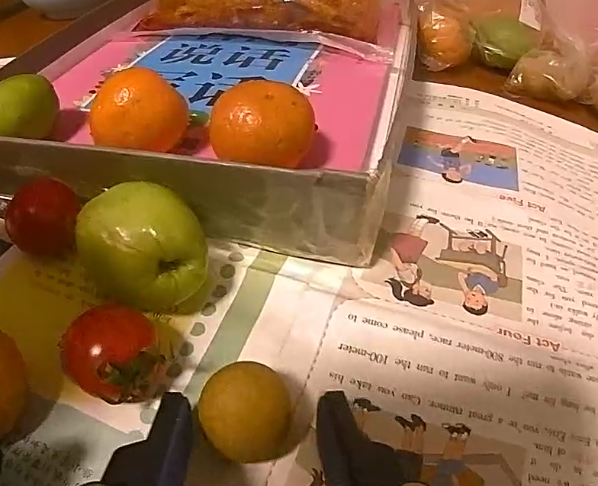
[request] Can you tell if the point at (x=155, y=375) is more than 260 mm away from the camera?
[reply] No
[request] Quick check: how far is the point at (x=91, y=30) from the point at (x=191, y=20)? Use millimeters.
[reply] Approximately 76 mm
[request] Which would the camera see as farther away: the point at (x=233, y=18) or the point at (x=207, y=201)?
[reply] The point at (x=233, y=18)
